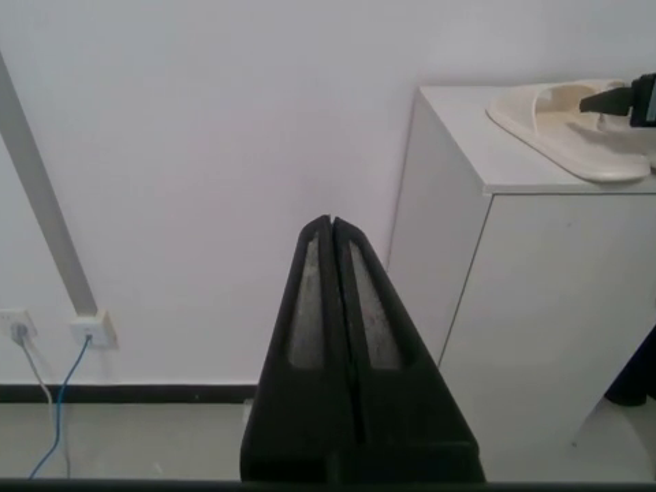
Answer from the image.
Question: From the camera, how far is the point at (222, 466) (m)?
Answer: Close to 1.062 meters.

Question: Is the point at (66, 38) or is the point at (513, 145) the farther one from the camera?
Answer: The point at (66, 38), I'd say.

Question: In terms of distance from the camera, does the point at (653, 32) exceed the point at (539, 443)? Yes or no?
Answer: No

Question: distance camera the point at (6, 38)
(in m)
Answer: I'd estimate 0.609 meters.

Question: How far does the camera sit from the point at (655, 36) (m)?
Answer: It's about 0.697 meters away.

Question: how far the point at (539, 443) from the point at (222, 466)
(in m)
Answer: 0.705 meters

